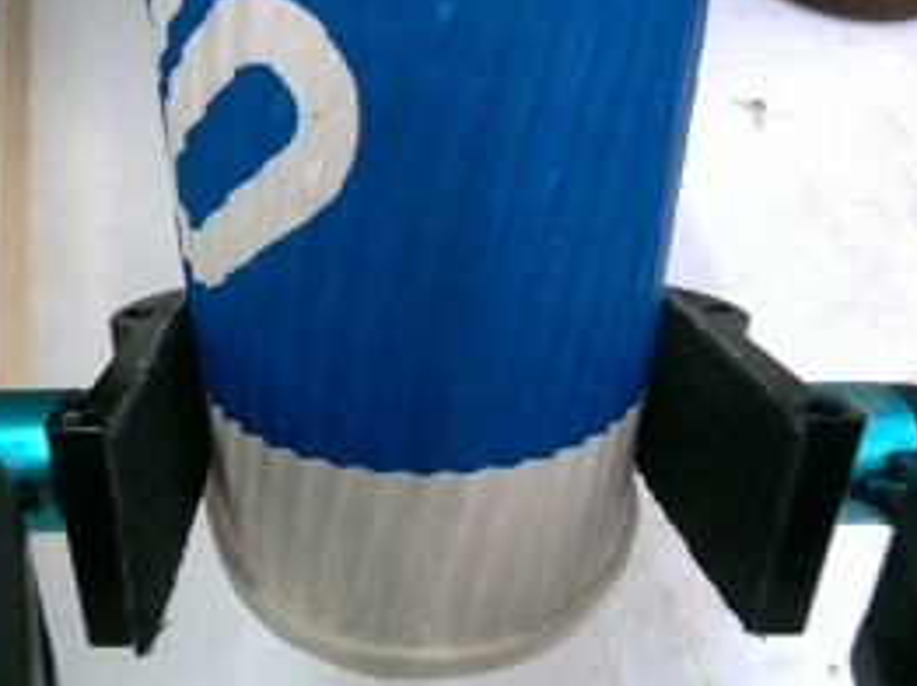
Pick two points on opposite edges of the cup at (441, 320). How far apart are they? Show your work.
True span ≈ 5.4 cm
Edges: (194, 320), (656, 320)
Apparent span = 656 - 194 = 462 px
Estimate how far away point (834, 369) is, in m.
0.229
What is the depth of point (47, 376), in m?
0.220
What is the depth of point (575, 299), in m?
0.078
